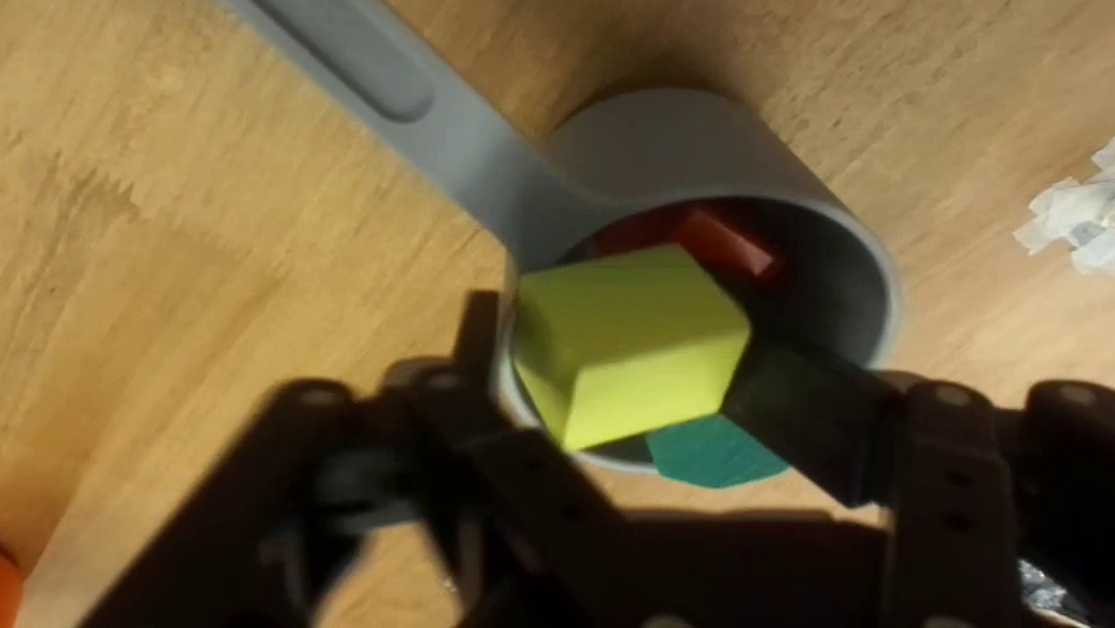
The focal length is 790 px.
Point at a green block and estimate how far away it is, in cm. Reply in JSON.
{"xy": [633, 330], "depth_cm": 14.7}
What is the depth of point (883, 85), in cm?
20.0
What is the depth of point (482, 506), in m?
0.098
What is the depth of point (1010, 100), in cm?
20.4
